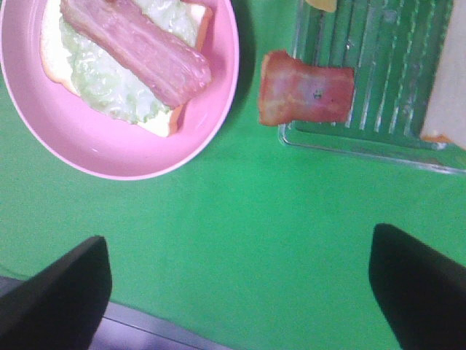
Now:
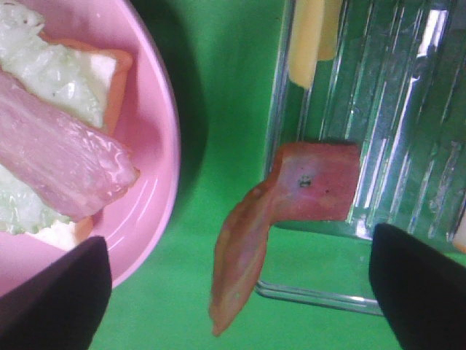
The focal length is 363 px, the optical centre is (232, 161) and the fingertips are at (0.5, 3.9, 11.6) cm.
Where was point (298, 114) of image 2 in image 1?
[313, 48]
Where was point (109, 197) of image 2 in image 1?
[195, 92]
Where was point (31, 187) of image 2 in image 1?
[148, 86]
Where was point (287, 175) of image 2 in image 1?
[306, 88]
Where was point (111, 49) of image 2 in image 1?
[202, 4]
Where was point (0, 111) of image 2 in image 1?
[138, 39]
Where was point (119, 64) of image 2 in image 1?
[206, 11]
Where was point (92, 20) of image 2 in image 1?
out of view
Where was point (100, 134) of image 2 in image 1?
[193, 50]
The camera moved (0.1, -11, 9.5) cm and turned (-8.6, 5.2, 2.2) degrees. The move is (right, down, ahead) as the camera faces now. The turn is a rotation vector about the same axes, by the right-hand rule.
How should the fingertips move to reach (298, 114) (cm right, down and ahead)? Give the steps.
Same point in image 1: (313, 48)
Lens distortion: small
Without the rotation = (313, 48) rotated by (8.6, -5.2, -2.2) degrees = (277, -15)
Disparity in y = -15 - 114 = -129 px
Pixels from centre = -15 - 161 = -176 px
Depth = (focal length * move down - pixels from centre * move ahead) / disparity = (363 * (-11) - (-176) * 9.5) / (-129) = (-3993 - (-1672)) / (-129) = -2321 / (-129) = 18.0 cm
Right of the camera = (x - centre x) * depth / focal length = (298 - 232) * 18.0 / 363 = 3.3 cm
Down from the camera = (y - centre y) * depth / focal length = (114 - 161) * 18.0 / 363 = -2.3 cm
From the fingertips = (right, down, depth) - fingertips = (3.3, -2.3, 18.0) - (0.5, 3.9, 11.6) = (2.8, -6.2, 6.4) cm
Would closing now pinch that exact spot? no
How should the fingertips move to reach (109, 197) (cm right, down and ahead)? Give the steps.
Same point in image 1: (195, 92)
Lens distortion: small
Without the rotation = (195, 92) rotated by (8.6, -5.2, -2.2) degrees = (155, 34)
Disparity in y = 34 - 197 = -163 px
Pixels from centre = 34 - 161 = -127 px
Depth = (focal length * move down - pixels from centre * move ahead) / disparity = (363 * (-11) - (-127) * 9.5) / (-163) = (-3993 - (-1206.5)) / (-163) = -2786.5 / (-163) = 17.1 cm
Right of the camera = (x - centre x) * depth / focal length = (109 - 232) * 17.1 / 363 = -5.8 cm
Down from the camera = (y - centre y) * depth / focal length = (197 - 161) * 17.1 / 363 = 1.7 cm
From the fingertips = (right, down, depth) - fingertips = (-5.8, 1.7, 17.1) - (0.5, 3.9, 11.6) = (-6.3, -2.2, 5.5) cm
Would closing now pinch that exact spot? no
